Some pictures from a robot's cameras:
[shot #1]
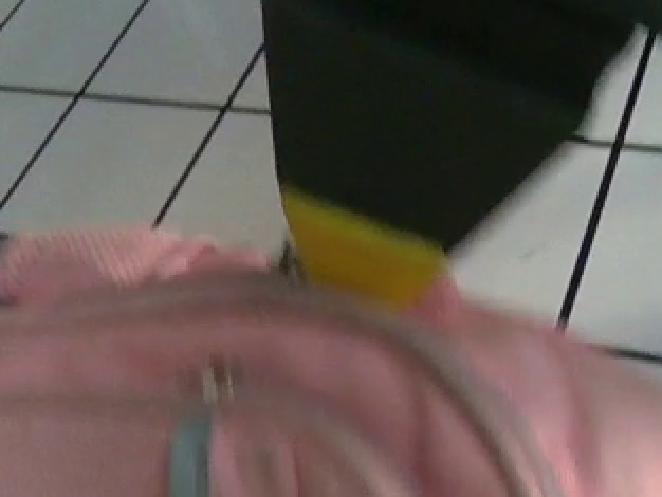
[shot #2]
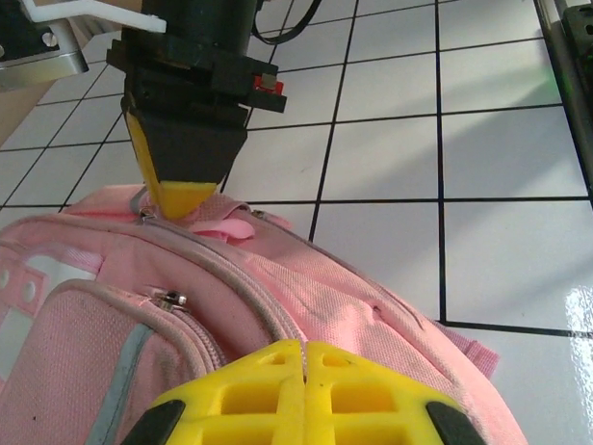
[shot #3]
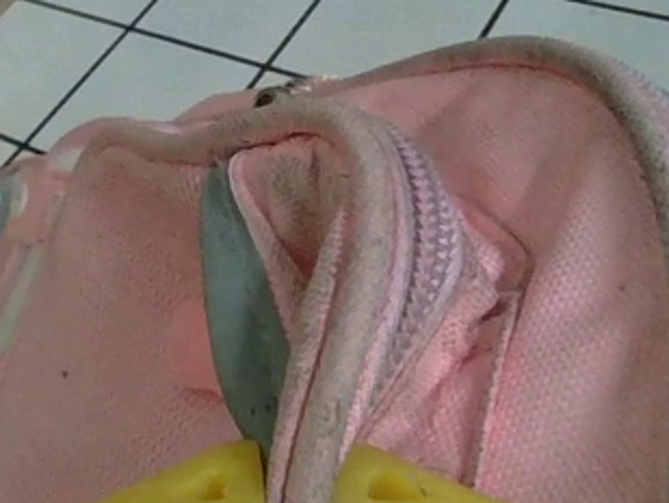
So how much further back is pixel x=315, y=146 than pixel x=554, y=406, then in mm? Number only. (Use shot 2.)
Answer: 168
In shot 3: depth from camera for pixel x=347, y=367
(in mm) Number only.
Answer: 87
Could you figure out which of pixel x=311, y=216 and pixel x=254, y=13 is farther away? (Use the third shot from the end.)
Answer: pixel x=254, y=13
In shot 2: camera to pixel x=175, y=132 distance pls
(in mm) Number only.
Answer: 196
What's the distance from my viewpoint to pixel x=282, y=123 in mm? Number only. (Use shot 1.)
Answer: 151
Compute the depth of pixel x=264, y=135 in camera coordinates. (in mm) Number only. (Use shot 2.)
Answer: 403
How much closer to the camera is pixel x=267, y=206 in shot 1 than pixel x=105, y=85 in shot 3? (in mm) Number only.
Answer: 80
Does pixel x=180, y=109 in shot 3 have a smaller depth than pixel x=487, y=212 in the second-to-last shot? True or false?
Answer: false
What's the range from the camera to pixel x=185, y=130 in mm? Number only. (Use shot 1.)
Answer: 447
